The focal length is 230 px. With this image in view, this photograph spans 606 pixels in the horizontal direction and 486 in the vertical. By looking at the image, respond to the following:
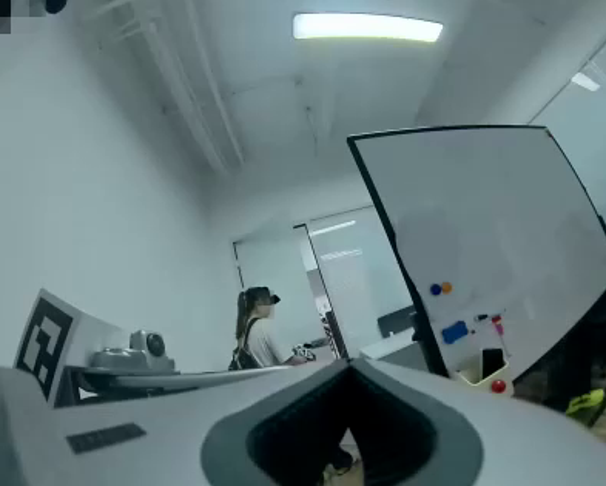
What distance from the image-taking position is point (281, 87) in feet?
7.766

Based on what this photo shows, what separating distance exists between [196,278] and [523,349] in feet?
8.411

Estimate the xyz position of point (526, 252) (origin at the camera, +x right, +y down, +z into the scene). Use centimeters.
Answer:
(74.0, 3.0, 56.5)

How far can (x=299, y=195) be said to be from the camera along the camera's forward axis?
3015 mm

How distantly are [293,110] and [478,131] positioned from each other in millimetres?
2460

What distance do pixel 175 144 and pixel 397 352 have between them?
311.1 centimetres

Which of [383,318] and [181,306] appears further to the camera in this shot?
[383,318]

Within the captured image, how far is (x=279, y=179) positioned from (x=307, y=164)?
441 millimetres

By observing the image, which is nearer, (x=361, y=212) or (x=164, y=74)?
(x=164, y=74)

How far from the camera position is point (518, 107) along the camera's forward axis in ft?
5.775

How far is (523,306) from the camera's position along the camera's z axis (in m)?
0.509

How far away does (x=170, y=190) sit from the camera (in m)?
2.199

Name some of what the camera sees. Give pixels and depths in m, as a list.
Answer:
- box (491, 369): 0.398 m

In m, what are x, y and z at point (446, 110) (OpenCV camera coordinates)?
(2.060, -2.022, 2.787)

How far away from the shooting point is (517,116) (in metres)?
1.827

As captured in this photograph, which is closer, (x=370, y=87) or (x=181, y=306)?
(x=181, y=306)

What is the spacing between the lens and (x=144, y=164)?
1.790 metres

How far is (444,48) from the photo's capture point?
2079 millimetres
